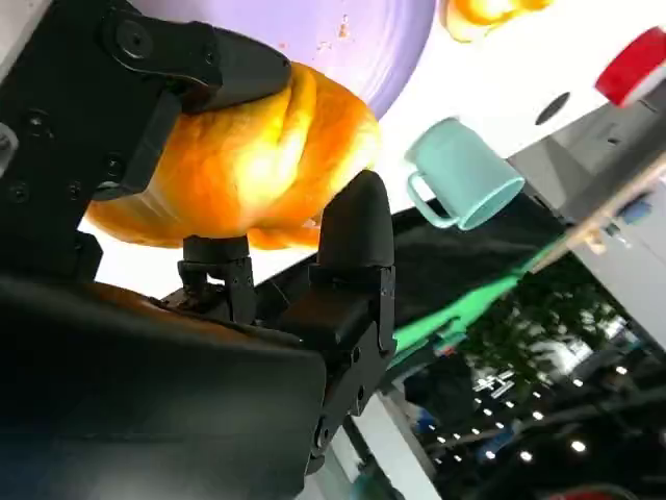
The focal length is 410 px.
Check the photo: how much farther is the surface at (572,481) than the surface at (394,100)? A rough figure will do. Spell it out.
four hundred twenty-one centimetres
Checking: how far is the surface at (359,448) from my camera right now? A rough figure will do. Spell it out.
seventy-two centimetres
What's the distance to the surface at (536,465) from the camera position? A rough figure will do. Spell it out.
four hundred seventy centimetres
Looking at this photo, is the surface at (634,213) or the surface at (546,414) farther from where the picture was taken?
the surface at (546,414)
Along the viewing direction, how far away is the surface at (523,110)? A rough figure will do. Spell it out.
fifty-one centimetres
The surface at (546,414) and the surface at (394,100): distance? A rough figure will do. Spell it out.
five hundred thirty-five centimetres
